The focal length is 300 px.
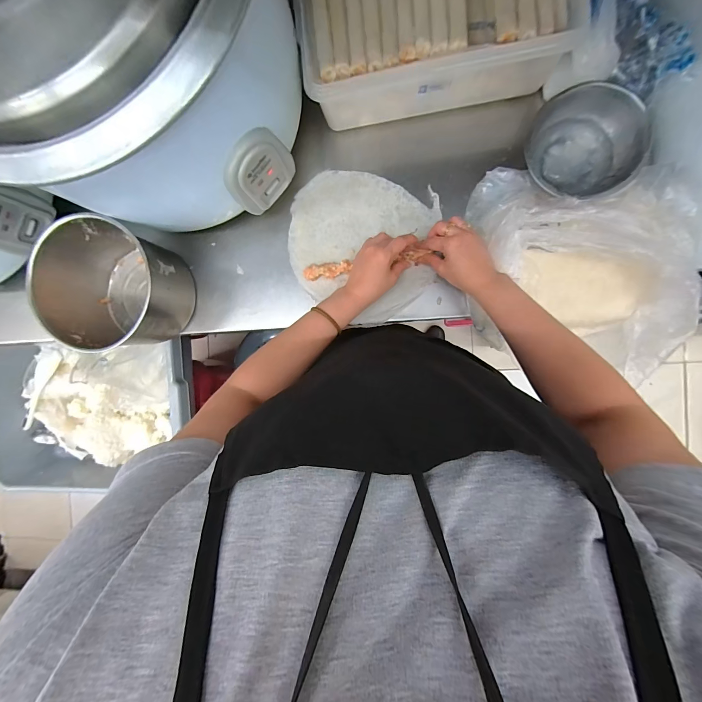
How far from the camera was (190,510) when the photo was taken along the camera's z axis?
0.174 meters

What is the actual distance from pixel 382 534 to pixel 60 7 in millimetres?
444

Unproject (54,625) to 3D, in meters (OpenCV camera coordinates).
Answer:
(-0.132, 0.122, 0.134)

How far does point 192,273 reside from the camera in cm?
54.4

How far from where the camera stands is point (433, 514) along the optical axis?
0.540 feet

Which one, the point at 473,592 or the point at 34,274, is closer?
the point at 473,592

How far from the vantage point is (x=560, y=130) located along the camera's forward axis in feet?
1.442

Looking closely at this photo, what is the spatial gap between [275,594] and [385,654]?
0.054 metres

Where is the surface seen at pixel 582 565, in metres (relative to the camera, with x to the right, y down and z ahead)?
(0.101, 0.094, 0.132)

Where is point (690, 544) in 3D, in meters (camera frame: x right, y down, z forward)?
(0.179, 0.102, 0.160)

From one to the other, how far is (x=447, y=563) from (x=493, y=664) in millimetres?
36

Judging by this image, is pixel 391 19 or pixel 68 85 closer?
pixel 68 85

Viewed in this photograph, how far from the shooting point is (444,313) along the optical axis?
19.61 inches

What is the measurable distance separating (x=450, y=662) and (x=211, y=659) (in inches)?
3.95

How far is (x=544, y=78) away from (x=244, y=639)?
674 mm

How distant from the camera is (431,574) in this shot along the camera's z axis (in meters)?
0.151

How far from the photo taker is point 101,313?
0.550 meters

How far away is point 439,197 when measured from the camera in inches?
18.86

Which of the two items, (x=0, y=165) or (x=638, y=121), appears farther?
(x=638, y=121)

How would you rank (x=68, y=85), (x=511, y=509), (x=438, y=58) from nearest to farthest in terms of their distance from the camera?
1. (x=511, y=509)
2. (x=68, y=85)
3. (x=438, y=58)

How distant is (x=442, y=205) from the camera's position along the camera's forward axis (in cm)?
48.3

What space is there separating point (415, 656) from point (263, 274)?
0.513 metres

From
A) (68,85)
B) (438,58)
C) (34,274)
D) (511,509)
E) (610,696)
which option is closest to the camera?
(610,696)
